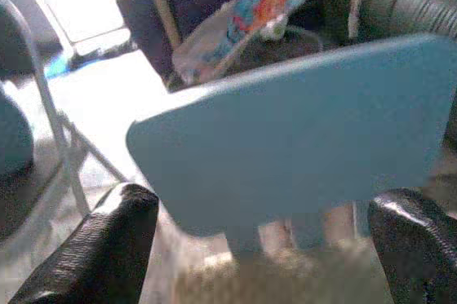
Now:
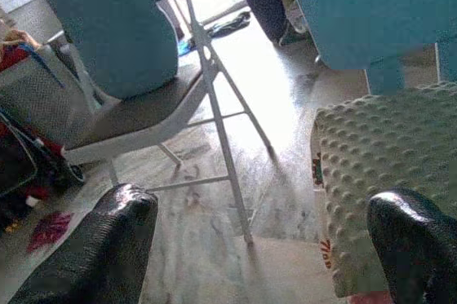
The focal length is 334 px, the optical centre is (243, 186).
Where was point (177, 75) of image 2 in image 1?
[33, 159]
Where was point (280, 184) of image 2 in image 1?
[162, 262]
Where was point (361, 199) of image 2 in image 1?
out of view
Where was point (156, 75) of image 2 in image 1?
[3, 161]
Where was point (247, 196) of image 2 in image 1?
hidden
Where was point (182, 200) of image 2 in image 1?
hidden
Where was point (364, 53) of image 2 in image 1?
[221, 226]
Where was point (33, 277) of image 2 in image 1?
on the gripper
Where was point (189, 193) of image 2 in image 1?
hidden
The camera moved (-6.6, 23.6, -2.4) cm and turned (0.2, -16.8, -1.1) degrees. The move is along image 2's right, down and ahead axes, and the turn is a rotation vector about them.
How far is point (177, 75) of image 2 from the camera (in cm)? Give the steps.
Same point in image 1: (33, 159)
Lens distortion: small
Without the rotation = (33, 159) rotated by (-0.2, 16.8, 1.1) degrees = (152, 161)
Disparity in y = 161 − 75 = 86 px
Pixels from centre = 161 − 186 = -25 px
Depth = (focal length × move down − pixels from centre × move ahead) ÷ disparity = (334 × 23.6 − (-25) × (-2.4)) ÷ 86 = (7882.4 − 60) ÷ 86 = 7822.4 ÷ 86 = 91.0 cm
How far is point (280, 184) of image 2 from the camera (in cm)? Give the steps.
Same point in image 1: (162, 262)
Lens distortion: small
Without the rotation = (162, 262) rotated by (-0.2, 16.8, 1.1) degrees = (260, 261)
Disparity in y = 261 − 184 = 77 px
Pixels from centre = 261 − 186 = 75 px
Depth = (focal length × move down − pixels from centre × move ahead) ÷ disparity = (334 × 23.6 − 75 × (-2.4)) ÷ 77 = (7882.4 − (-180)) ÷ 77 = 8062.4 ÷ 77 = 104.7 cm
